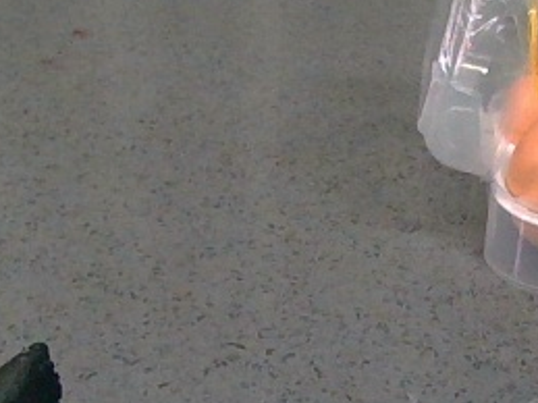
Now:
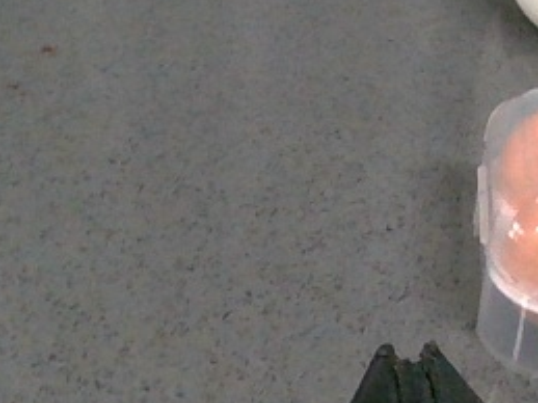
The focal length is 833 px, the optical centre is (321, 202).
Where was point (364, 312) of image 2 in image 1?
[378, 241]
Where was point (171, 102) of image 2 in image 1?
[195, 75]
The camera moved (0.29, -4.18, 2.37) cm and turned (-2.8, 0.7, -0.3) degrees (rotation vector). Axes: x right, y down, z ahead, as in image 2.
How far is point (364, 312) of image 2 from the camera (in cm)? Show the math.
Match in image 1: (378, 241)
Lens distortion: small
Corrected for the turn = (378, 241) rotated by (2.8, -0.7, 0.3) degrees = (368, 201)
Parallax in y = 201 − 312 = -111 px
Pixels from centre = 201 − 202 = -1 px
Depth = (focal length × move down − pixels from centre × move ahead) ÷ parallax = (833 × (-4.18) − (-1) × 2.37) ÷ (-111) = (-3481.94 − (-2.37)) ÷ (-111) = -3479.57 ÷ (-111) = 31.3 cm
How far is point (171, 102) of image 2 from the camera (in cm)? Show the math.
Match in image 1: (195, 75)
Lens distortion: small
Corrected for the turn = (195, 75) rotated by (2.8, -0.7, 0.3) degrees = (184, 32)
Parallax in y = 32 − 102 = -70 px
Pixels from centre = 32 − 202 = -170 px
Depth = (focal length × move down − pixels from centre × move ahead) ÷ parallax = (833 × (-4.18) − (-170) × 2.37) ÷ (-70) = (-3481.94 − (-402.9)) ÷ (-70) = -3079.04 ÷ (-70) = 44.0 cm
